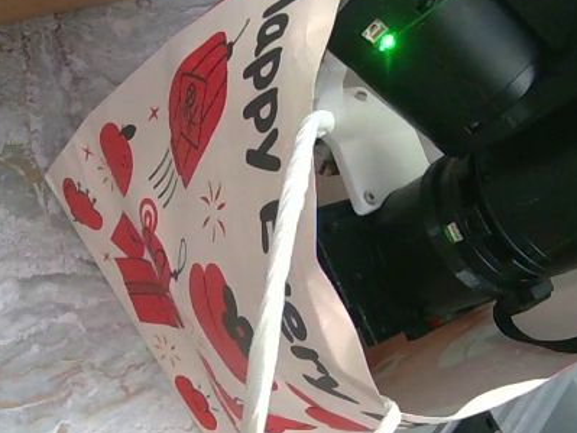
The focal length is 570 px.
Taking depth into account, the spot at pixel x=33, y=407 and the spot at pixel x=493, y=126 are 28.9cm apart.
The distance between the lens and the spot at pixel x=33, y=407 is 31.4cm.
Between the spot at pixel x=353, y=230 and the spot at pixel x=495, y=144, the lens is nearest to the spot at pixel x=495, y=144.
Going straight from the spot at pixel x=167, y=407 to the spot at pixel x=534, y=410 covers 41.1cm.
For the spot at pixel x=493, y=126 versus the spot at pixel x=167, y=407, closer to the camera is the spot at pixel x=493, y=126.
The distance between the lens and the spot at pixel x=534, y=410 is 59.4cm.
The estimated depth of the spot at pixel x=48, y=96 from the camera is 38.2cm.
